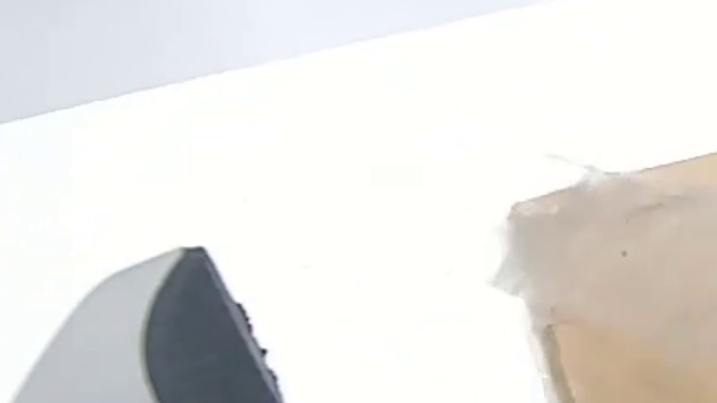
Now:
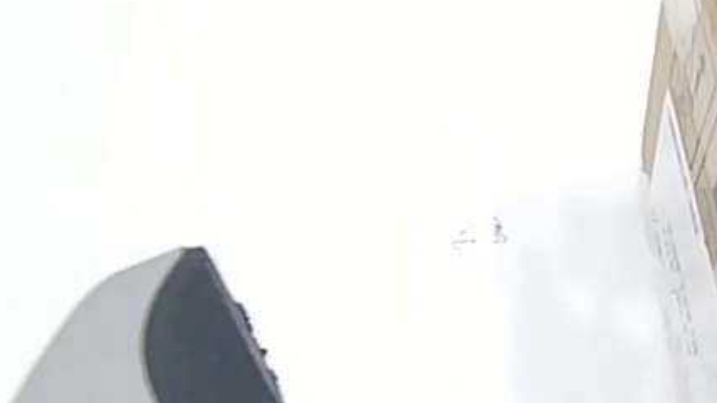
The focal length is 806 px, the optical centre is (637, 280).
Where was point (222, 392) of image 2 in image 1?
on the gripper
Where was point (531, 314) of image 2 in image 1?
out of view
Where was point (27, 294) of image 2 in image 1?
out of view
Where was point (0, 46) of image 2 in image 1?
out of view
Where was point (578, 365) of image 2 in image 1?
out of view
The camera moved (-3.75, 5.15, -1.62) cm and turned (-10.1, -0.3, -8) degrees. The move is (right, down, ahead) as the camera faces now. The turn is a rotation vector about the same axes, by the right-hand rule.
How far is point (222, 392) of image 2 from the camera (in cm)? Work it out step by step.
In image 1: it moves with the camera, so can't triangulate
Depth by eye ~ 9.8 cm
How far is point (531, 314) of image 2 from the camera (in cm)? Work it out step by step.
In image 1: out of view, so can't triangulate
Depth by eye ~ 33.7 cm
